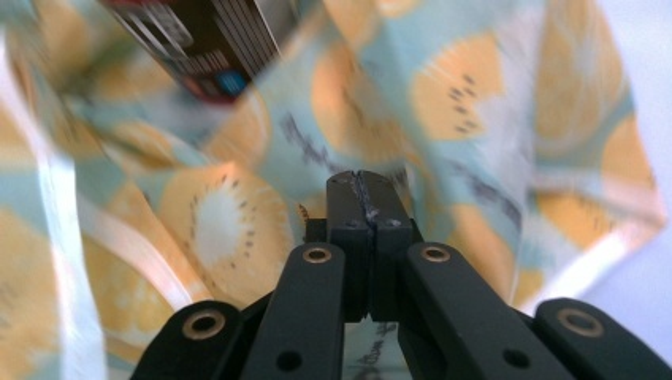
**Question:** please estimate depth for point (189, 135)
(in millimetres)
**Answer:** approx. 144 millimetres

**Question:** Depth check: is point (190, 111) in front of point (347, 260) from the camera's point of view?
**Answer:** no

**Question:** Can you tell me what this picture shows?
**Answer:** A black gripper with its fingers closed is over a crumpled light blue cloth printed with yellow-orange fruit slices, with a dark brown and red container near the top left.

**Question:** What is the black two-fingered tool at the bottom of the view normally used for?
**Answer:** gripping and picking things up

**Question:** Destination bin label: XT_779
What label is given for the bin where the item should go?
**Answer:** The destination bin label is XT_779.

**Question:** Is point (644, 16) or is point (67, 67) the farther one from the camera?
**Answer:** point (67, 67)

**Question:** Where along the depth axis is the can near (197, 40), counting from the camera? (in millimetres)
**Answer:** approx. 113 millimetres

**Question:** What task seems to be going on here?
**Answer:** possibly handling a patterned cloth

